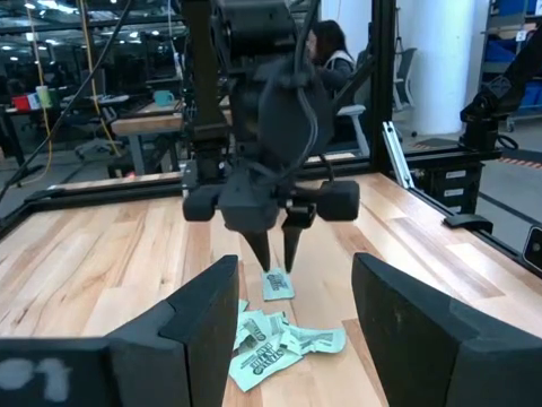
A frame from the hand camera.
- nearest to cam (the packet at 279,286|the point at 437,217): packet at 279,286
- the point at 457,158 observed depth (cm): 83.4
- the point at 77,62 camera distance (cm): 417.4
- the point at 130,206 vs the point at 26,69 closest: point at 130,206
